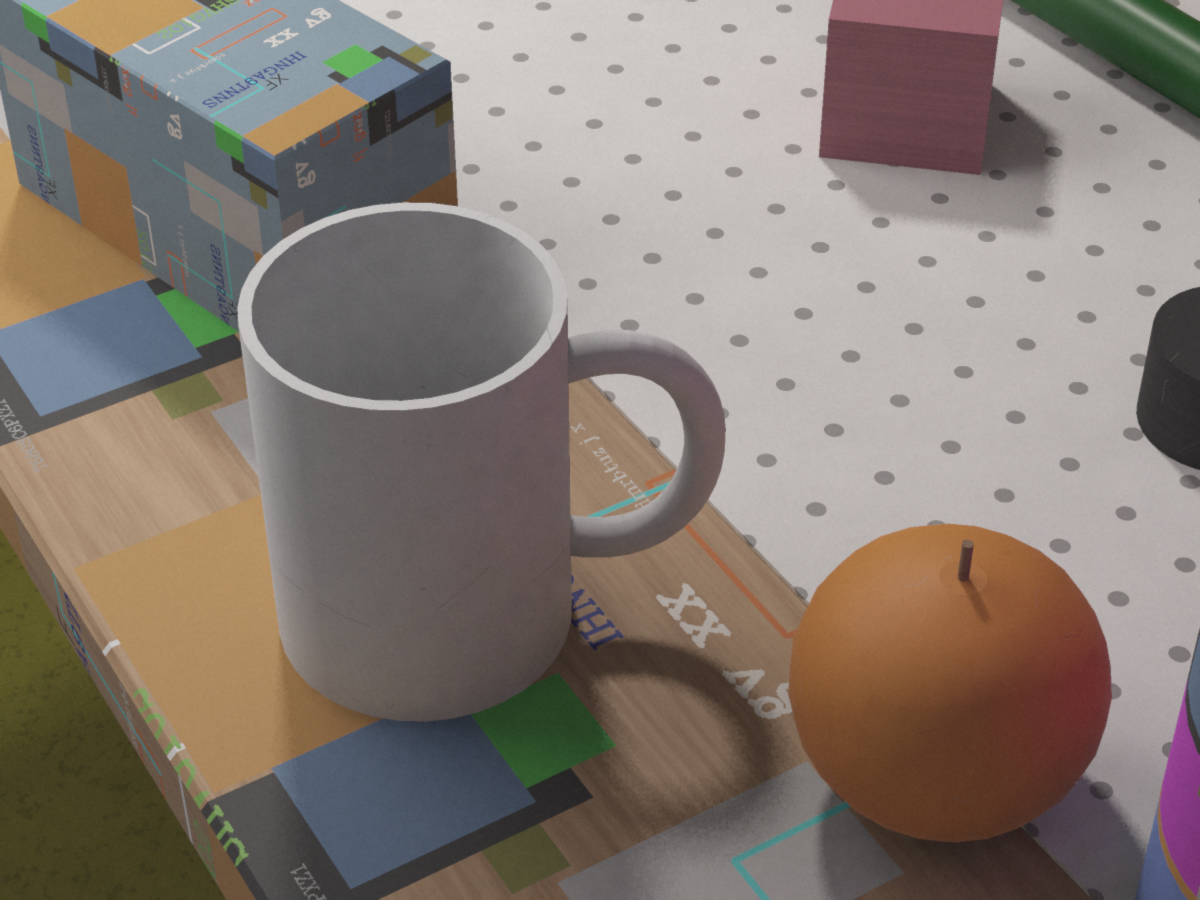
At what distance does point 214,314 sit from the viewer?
26.96 inches

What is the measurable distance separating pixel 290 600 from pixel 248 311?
2.95 inches

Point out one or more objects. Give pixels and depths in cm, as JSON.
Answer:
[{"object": "block", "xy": [909, 82], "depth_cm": 71.6}, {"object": "mug", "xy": [444, 486], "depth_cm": 52.4}]

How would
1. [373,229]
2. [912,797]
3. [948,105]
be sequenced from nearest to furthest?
[912,797] → [373,229] → [948,105]

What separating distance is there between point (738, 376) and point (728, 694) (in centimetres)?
11.5

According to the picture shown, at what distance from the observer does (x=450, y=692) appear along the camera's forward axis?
0.569 metres

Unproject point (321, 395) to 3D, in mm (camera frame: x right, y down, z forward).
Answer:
(-59, -12, 511)

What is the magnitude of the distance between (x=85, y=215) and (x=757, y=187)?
199 mm

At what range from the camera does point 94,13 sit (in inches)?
26.34

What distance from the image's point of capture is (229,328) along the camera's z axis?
0.682m

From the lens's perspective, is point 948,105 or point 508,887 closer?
point 508,887

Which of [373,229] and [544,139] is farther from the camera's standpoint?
[544,139]

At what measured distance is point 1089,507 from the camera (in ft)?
2.053

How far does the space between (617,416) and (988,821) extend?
7.13 inches

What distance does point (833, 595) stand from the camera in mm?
526

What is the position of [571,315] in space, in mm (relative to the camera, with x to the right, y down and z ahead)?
(-8, -38, 684)

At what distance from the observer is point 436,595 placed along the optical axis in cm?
54.6

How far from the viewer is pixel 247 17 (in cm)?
66.7
